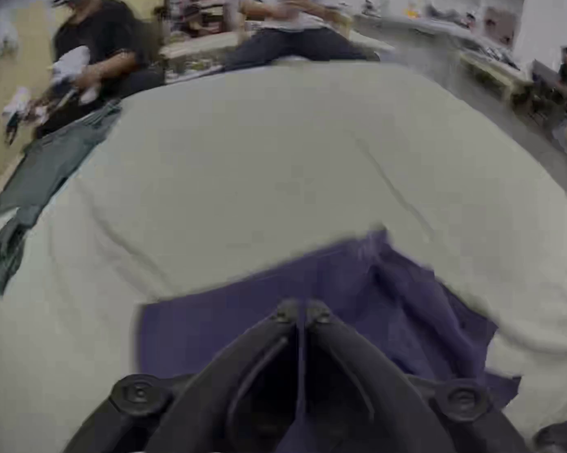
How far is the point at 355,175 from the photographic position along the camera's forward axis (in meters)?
0.31

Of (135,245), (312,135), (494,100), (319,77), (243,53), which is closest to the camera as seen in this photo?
(135,245)

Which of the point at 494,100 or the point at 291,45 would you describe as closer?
the point at 291,45

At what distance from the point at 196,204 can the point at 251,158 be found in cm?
11.4

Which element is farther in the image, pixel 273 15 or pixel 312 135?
pixel 273 15

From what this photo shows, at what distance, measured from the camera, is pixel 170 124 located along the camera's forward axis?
1.474 ft

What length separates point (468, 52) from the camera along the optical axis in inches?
80.98

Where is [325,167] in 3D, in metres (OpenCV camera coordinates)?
(0.059, -0.084, 0.320)

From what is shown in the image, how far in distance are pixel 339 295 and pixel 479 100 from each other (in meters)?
3.08

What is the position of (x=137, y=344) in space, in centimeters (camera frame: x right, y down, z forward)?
(-13.1, 10.8, 16.6)

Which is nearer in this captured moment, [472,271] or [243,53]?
[472,271]

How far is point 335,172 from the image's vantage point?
12.30 inches

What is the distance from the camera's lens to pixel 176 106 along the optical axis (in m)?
0.52

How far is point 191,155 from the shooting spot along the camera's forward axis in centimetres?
36.5

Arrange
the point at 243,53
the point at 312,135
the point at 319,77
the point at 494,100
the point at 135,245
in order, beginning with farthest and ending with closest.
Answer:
1. the point at 494,100
2. the point at 243,53
3. the point at 319,77
4. the point at 312,135
5. the point at 135,245

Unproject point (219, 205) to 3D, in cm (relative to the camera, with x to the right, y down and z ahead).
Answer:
(-8.3, -2.6, 29.0)

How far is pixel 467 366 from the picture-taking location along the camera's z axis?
122 mm

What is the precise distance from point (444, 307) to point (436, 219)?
135 mm

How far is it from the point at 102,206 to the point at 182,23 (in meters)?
3.01

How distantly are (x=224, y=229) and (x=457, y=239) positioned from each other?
27.9 cm

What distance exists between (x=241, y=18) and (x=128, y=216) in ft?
3.59

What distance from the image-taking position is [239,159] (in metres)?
0.35

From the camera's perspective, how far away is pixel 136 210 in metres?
0.30
